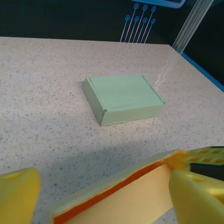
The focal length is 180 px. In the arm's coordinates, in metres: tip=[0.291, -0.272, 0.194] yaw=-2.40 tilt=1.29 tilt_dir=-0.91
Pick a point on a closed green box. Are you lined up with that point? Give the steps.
Closed green box: at (122, 98)
Going straight down, the gripper lands at: (78, 221)
Offset right in the picture ≈ 0.076 m
Offset up in the picture ≈ 0.248 m
Picture right, in the arm's axes = (cos(yaw), sin(yaw)) = (cos(-2.40), sin(-2.40)) = (-0.737, -0.675)
Picture up, in the arm's axes = (-sin(yaw), cos(yaw)) = (0.675, -0.737)
Move = offset right · picture right + offset up · picture up = 0.076 · (-0.737, -0.675) + 0.248 · (0.675, -0.737) = (0.111, -0.234) m
Goal = tip + move = (0.291, -0.272) + (0.111, -0.234) = (0.402, -0.506) m
Length of the move = √(0.111² + (-0.234)²) = 0.259 m
Lined up (within 0.02 m)? 0.259 ≥ 0.02, so no
